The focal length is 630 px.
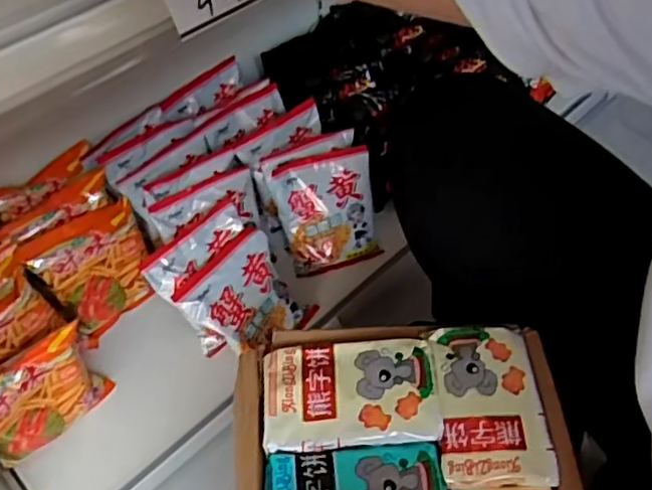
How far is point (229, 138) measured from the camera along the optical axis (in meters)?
0.86

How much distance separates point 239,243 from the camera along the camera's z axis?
0.76 m

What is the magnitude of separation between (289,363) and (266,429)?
5.5 centimetres

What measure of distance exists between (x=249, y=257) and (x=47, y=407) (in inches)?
10.49

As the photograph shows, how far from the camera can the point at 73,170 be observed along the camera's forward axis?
802mm

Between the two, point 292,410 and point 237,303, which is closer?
point 292,410

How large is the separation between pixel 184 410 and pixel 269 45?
0.52 metres

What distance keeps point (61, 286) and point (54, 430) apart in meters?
0.16

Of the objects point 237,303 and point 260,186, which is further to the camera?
point 260,186

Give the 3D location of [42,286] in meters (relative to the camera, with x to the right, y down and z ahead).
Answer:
(-0.321, 0.047, 0.732)

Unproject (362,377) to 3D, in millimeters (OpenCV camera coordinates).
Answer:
(29, 106, 505)

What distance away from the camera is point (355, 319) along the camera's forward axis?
875 millimetres

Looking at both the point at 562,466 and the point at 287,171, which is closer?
the point at 562,466

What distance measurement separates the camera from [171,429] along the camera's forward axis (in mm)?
803

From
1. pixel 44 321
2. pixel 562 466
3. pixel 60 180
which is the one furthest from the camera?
pixel 60 180

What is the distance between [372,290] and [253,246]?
19.4 cm

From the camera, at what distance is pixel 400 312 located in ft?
2.91

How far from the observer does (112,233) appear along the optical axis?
0.76m

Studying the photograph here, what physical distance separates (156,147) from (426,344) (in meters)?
0.47

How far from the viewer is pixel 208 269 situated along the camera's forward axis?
2.435 feet

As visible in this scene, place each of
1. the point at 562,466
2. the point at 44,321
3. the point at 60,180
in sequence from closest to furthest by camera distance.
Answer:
the point at 562,466 < the point at 44,321 < the point at 60,180

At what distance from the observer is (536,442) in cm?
48.0

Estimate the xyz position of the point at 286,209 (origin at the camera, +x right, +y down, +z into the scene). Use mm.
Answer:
(-50, -46, 820)
